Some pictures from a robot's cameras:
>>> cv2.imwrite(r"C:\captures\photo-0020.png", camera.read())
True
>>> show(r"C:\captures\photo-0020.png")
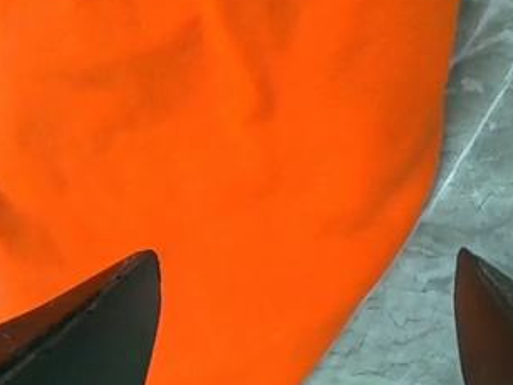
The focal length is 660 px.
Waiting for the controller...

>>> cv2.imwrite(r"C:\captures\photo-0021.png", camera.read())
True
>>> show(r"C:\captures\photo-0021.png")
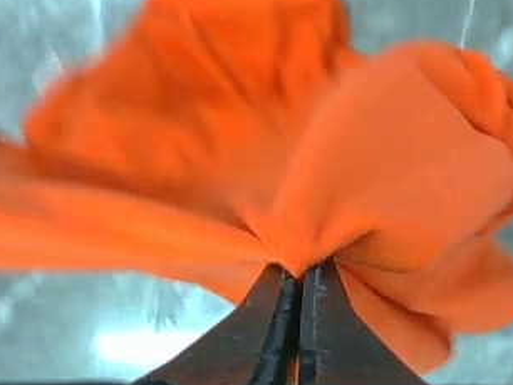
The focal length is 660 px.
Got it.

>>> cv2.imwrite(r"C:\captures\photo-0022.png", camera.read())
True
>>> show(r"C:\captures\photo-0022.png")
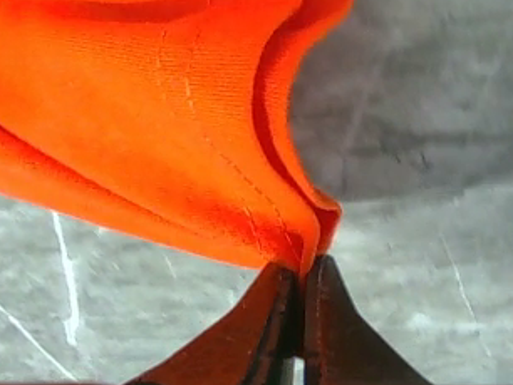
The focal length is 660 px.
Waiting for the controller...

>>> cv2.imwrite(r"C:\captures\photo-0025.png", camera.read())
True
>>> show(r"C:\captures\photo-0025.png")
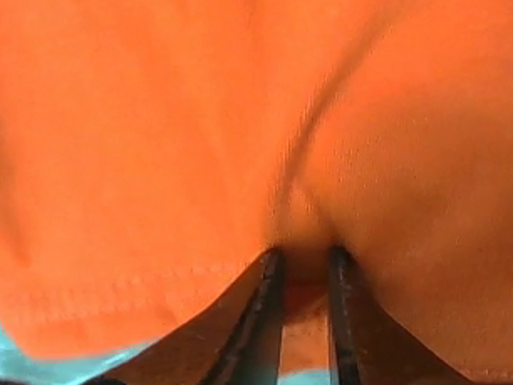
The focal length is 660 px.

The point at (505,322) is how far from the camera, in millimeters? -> 136 mm
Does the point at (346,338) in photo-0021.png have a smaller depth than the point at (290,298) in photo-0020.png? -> yes
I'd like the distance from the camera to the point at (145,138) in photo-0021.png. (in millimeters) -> 407 mm
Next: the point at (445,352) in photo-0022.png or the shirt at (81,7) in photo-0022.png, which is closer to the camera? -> the shirt at (81,7) in photo-0022.png
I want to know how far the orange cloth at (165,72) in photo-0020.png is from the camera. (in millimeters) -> 260 mm
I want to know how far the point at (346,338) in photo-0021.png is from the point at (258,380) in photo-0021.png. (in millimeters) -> 18 mm
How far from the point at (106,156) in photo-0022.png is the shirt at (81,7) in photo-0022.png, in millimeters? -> 36 mm
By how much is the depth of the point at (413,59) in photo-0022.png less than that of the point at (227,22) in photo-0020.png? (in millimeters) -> 115 mm
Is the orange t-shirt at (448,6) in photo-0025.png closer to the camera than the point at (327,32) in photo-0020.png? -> yes
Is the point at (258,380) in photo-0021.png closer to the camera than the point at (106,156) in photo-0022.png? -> yes
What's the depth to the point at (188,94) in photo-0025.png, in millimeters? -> 136 mm
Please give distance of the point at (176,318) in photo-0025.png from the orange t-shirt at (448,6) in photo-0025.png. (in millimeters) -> 102 mm
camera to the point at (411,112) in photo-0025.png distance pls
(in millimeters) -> 120 mm
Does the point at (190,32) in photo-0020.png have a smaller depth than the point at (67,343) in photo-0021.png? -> yes
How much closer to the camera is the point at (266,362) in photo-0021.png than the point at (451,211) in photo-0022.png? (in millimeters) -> 70 mm
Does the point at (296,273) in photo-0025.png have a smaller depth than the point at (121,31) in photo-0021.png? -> yes
